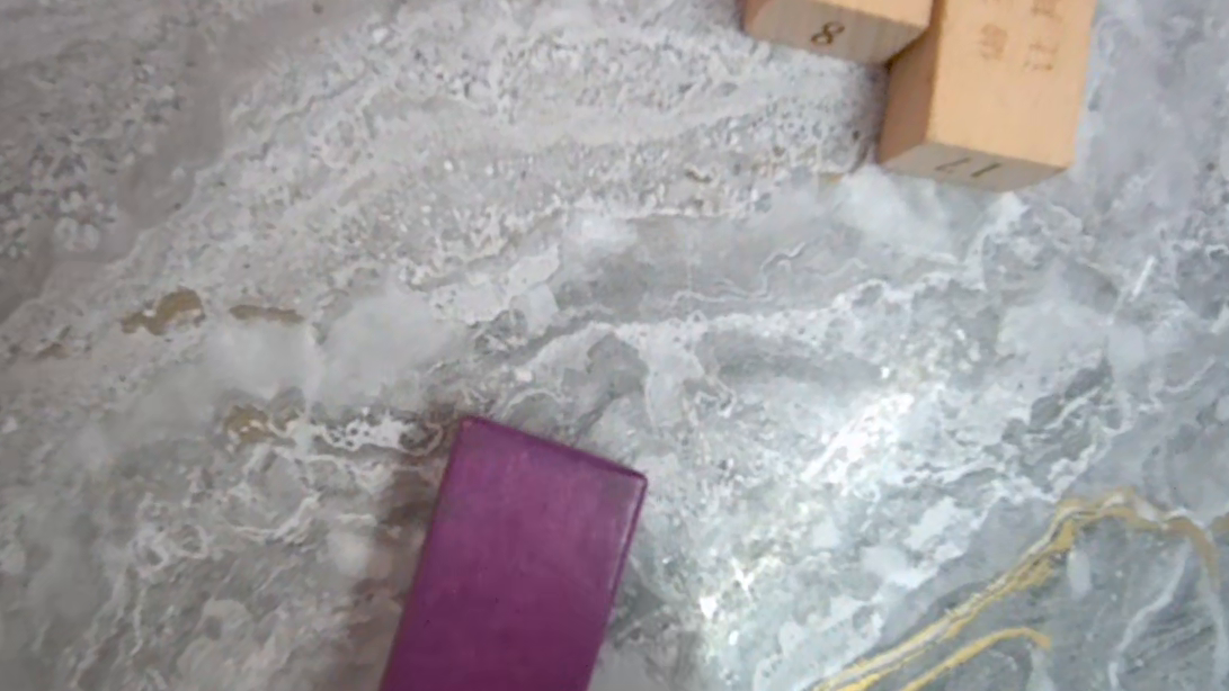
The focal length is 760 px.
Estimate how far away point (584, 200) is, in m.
0.123
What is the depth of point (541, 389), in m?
0.123
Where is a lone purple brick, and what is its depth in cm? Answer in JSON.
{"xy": [495, 647], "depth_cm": 10.8}
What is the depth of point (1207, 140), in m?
0.136
